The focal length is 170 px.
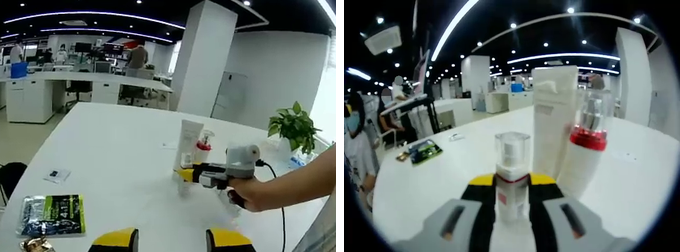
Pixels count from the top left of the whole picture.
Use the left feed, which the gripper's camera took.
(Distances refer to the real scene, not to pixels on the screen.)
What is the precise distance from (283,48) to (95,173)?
3.280 metres

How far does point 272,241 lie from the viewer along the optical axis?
30.8 cm

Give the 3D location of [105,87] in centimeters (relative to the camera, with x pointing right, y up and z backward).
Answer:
(-86.0, 55.4, -223.8)

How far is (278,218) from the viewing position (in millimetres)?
399

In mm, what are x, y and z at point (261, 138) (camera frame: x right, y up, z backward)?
(759, -75, -1250)

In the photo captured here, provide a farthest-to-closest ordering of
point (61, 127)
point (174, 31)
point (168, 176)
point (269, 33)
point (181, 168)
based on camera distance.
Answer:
point (174, 31)
point (269, 33)
point (61, 127)
point (168, 176)
point (181, 168)

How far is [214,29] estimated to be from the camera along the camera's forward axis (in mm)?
2515

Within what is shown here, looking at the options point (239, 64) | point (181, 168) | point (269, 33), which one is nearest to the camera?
point (181, 168)

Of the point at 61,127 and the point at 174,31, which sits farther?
the point at 174,31

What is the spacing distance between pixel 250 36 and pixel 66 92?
3906 millimetres

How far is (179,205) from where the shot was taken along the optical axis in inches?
15.73

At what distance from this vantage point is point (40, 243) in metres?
0.194

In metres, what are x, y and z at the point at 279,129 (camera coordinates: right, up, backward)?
(0.762, 0.000, -1.003)

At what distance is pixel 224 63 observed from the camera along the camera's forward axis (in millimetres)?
2799

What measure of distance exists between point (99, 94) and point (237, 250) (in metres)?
2.449

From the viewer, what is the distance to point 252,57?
2.990m

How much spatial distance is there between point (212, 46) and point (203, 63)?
1.198ft

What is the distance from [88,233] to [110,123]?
0.604 metres

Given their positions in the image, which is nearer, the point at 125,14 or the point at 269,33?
the point at 269,33

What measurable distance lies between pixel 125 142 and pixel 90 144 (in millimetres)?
138

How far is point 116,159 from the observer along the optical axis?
53.2 cm

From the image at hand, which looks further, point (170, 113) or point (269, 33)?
point (269, 33)

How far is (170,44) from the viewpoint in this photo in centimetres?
565.3
